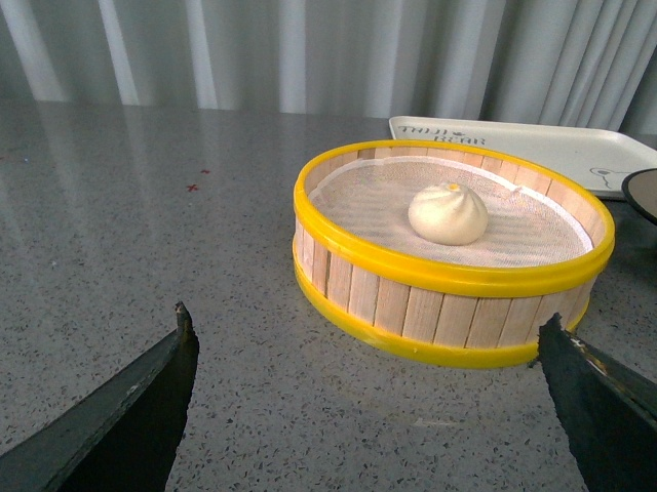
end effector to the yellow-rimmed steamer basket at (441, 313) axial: 0.094 meters
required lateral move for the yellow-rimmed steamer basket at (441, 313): right
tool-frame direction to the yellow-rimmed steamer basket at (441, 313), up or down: down
